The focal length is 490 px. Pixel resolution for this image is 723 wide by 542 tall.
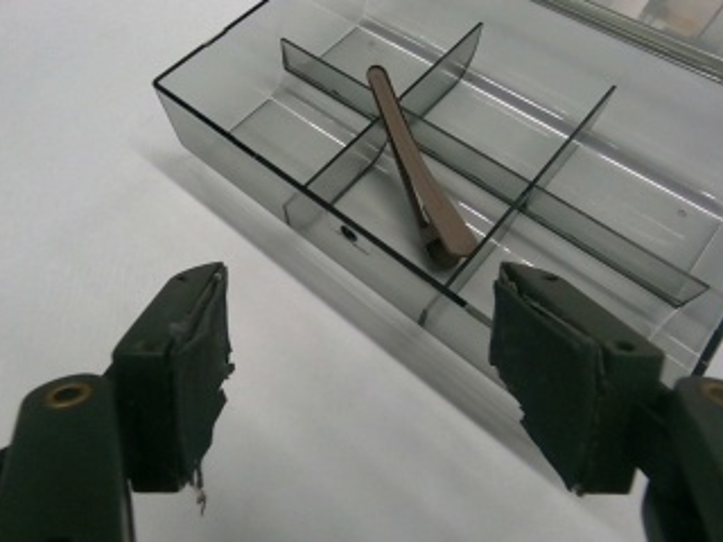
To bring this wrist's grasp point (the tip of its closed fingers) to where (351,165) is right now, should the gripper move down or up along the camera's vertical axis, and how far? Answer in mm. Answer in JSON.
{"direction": "up", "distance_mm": 47}

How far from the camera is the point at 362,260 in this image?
15.6 cm

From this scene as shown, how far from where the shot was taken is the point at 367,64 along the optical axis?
0.229m

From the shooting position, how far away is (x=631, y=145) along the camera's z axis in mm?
209

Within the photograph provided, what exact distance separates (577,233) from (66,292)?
0.188m

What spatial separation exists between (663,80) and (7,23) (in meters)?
0.323

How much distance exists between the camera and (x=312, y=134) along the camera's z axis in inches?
8.24

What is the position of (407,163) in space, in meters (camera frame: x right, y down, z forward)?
(0.017, -0.040, 0.183)

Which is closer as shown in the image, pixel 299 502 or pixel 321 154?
pixel 299 502

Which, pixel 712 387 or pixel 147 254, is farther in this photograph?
pixel 147 254

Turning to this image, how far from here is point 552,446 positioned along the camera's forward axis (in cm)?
8.3

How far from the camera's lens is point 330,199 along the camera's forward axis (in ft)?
0.627

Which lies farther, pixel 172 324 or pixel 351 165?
pixel 351 165

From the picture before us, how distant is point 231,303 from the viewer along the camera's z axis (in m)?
0.177

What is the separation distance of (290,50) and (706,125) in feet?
0.575

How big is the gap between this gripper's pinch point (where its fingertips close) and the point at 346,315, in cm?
6.4

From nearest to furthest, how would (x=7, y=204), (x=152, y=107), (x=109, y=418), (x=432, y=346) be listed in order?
(x=109, y=418), (x=432, y=346), (x=7, y=204), (x=152, y=107)

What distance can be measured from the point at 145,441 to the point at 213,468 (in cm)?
9.6

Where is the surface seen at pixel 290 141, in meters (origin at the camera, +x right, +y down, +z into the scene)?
(-0.031, -0.055, 0.208)

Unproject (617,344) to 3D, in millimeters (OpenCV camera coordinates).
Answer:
(36, 10, 72)

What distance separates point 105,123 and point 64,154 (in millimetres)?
23

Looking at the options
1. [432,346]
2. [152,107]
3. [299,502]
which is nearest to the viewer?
[299,502]

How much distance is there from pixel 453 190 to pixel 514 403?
0.266 ft

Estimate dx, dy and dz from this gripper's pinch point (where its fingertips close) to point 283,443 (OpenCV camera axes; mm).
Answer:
(-24, 49, 43)

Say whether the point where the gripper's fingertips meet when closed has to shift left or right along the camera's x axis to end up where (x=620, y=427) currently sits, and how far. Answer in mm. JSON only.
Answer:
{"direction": "right", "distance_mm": 37}

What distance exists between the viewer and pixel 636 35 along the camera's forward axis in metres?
0.180

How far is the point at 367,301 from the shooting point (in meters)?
0.178
